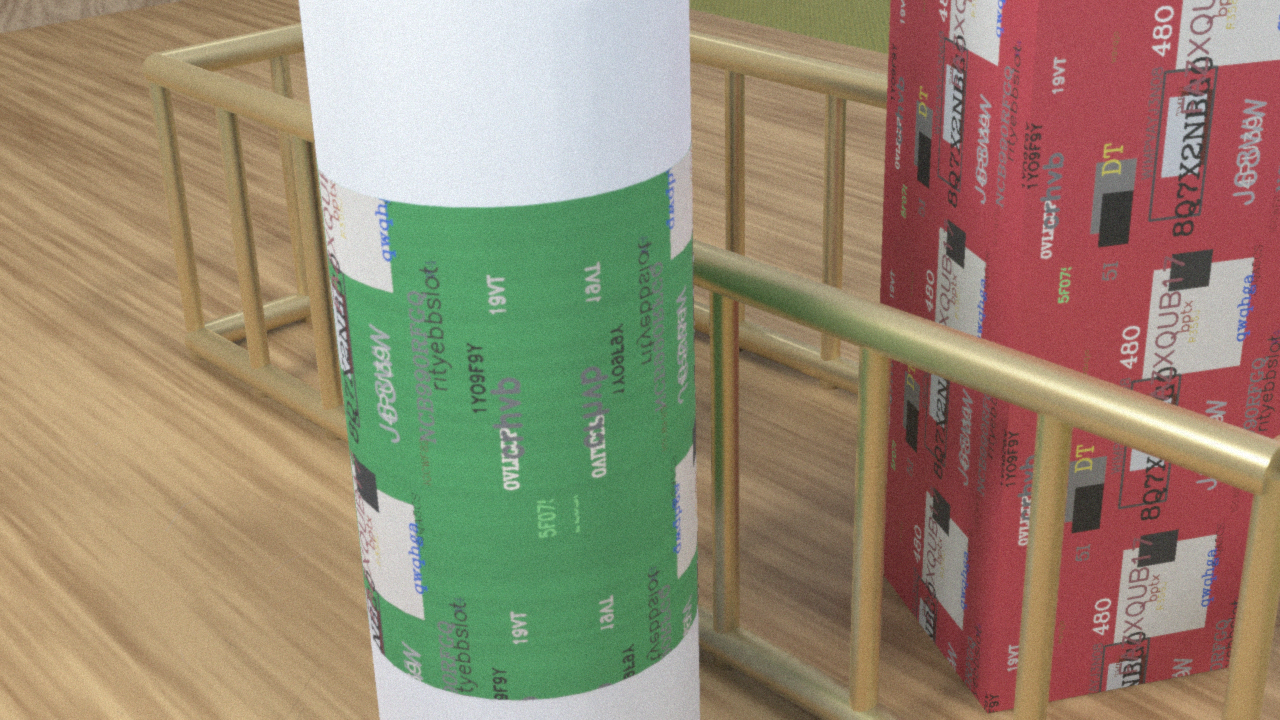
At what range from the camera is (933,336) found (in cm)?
34.0

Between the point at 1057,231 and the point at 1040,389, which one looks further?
the point at 1057,231

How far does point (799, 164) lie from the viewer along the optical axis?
2.640ft

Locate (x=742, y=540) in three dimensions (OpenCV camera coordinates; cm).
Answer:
(3.0, 5.3, 48.7)

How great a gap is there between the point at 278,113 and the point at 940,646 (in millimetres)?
252

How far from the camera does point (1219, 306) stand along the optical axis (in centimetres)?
37.7

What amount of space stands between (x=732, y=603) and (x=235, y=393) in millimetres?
241

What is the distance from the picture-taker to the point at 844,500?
1.664 ft

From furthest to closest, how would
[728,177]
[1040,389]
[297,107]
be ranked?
1. [728,177]
2. [297,107]
3. [1040,389]

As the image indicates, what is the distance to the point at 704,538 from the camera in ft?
1.604

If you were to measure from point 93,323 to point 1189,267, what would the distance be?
0.435m

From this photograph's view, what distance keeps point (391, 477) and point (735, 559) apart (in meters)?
0.109

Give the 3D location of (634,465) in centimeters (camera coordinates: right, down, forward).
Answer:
(-0.1, 2.1, 34.0)

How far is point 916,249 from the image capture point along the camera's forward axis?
0.413 m

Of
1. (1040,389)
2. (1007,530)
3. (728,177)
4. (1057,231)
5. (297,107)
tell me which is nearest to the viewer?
(1040,389)

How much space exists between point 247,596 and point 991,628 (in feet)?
0.674

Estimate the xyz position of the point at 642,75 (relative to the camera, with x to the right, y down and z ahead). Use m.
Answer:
(0.000, -0.053, 0.310)

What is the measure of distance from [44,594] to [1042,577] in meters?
0.283

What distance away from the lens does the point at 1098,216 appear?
0.360 meters

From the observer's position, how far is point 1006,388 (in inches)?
12.88

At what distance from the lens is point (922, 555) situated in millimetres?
436

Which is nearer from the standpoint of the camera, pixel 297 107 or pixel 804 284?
pixel 804 284

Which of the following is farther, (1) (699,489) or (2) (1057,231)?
(1) (699,489)
